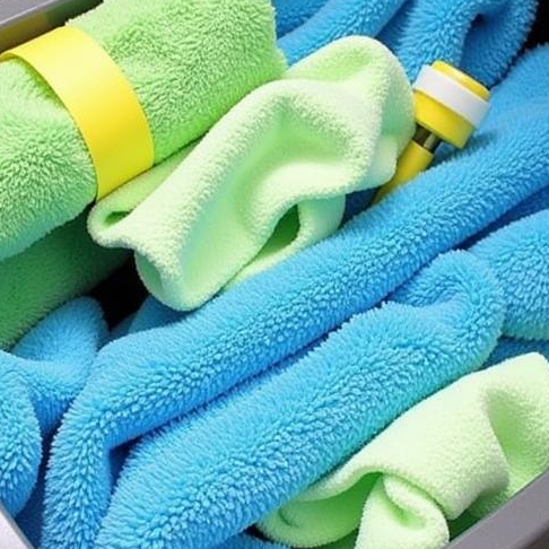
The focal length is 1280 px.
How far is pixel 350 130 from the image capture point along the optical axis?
0.53m

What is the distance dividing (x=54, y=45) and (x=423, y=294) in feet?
0.60

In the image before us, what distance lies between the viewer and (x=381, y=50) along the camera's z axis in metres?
0.55

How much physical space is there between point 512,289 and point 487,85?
0.52 feet

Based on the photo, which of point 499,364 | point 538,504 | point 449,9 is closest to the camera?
point 538,504

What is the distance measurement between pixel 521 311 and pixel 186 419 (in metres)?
0.14

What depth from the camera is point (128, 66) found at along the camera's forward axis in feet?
1.75

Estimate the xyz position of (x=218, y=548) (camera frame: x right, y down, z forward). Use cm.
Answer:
(-2, 10, 48)

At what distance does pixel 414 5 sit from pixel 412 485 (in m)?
0.26

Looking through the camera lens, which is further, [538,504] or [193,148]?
[193,148]

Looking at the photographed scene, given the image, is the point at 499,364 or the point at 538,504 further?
the point at 499,364

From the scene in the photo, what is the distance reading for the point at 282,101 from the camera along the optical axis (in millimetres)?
540

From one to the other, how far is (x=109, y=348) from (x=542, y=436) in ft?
0.56

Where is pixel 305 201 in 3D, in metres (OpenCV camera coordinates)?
(0.01, -0.03, 0.54)

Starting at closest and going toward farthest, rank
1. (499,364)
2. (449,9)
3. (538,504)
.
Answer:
(538,504)
(499,364)
(449,9)

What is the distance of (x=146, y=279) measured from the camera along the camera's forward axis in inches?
20.4

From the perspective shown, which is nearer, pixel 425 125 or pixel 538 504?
pixel 538 504

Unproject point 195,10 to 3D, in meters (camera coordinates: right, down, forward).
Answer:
(-0.03, -0.11, 0.55)

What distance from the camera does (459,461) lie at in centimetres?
46

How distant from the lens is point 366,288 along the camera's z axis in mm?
521

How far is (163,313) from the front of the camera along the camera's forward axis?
539 mm

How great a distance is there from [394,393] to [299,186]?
100 millimetres

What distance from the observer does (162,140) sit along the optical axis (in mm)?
544
